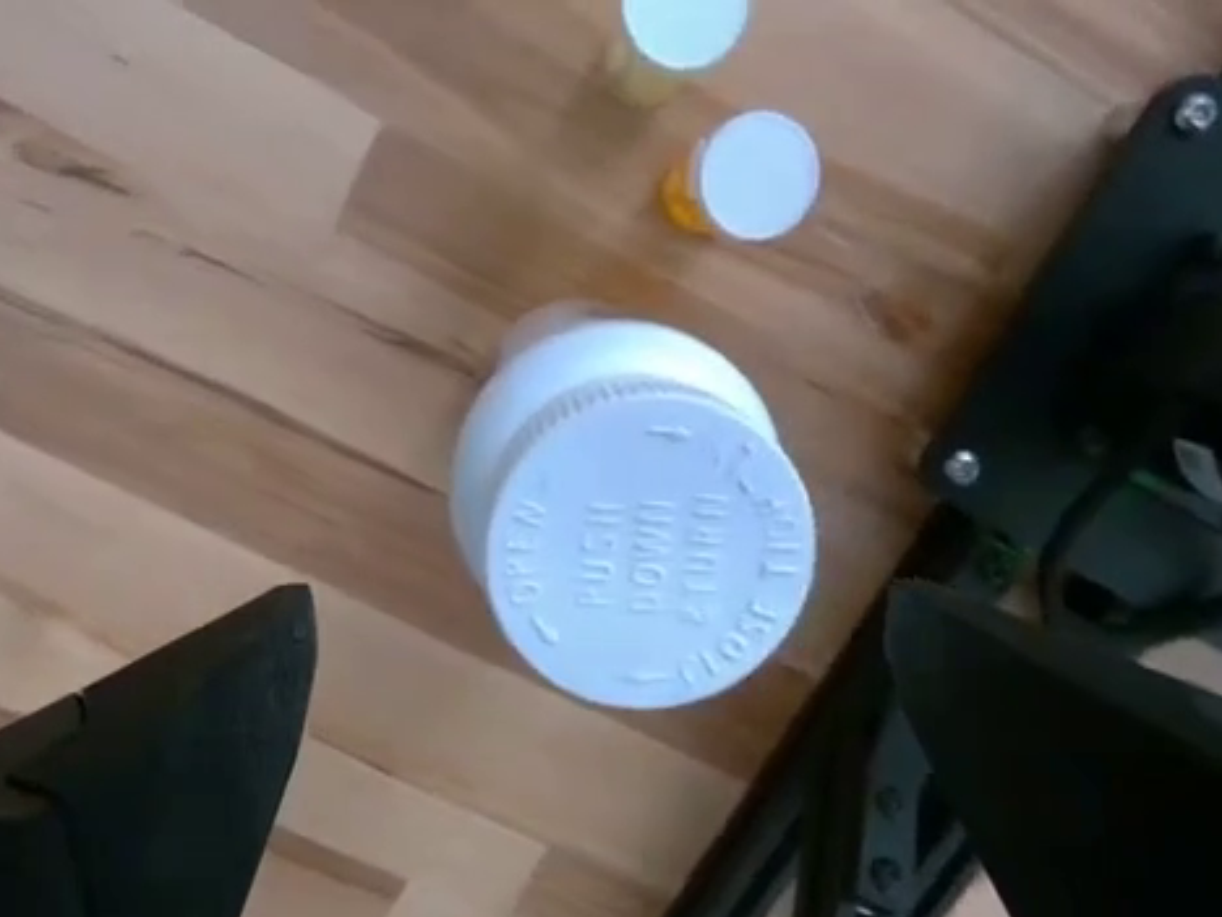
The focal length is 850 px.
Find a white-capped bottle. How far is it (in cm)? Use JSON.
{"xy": [633, 513], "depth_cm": 12.3}
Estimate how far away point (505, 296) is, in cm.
23.5
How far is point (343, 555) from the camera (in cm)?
25.6
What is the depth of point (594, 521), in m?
0.124
